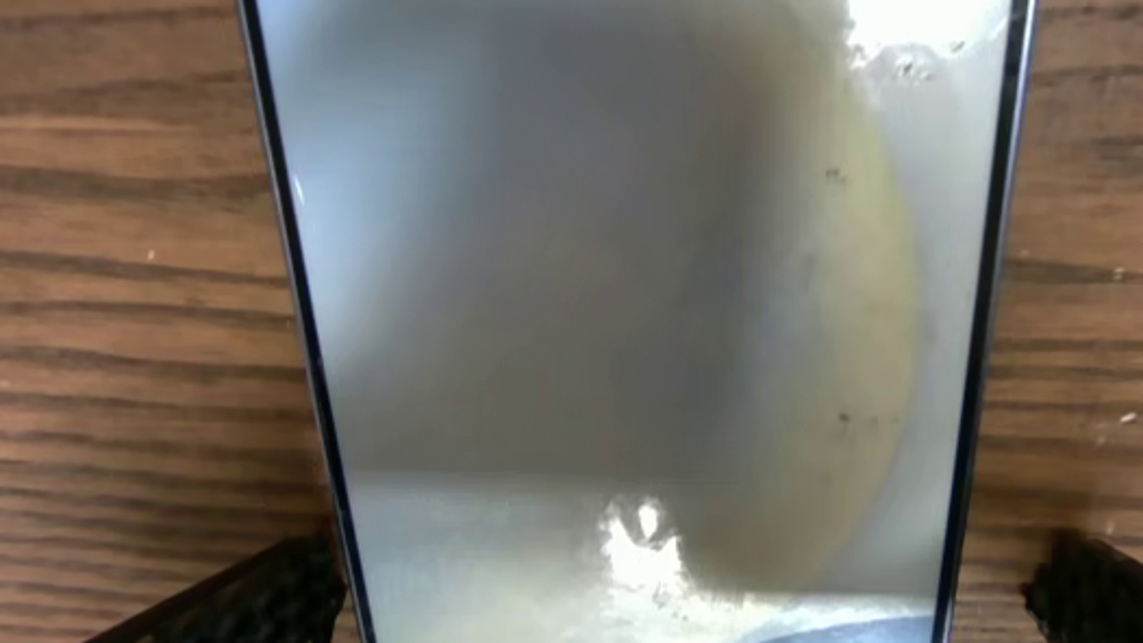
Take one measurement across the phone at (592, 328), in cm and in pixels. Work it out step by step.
Actual size ~ 8.2 cm
Edges: (300, 328), (987, 328)
Size in the image = 987 - 300 = 687 px
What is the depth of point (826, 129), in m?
0.07
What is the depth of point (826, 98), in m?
0.07
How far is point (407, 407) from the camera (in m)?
0.08
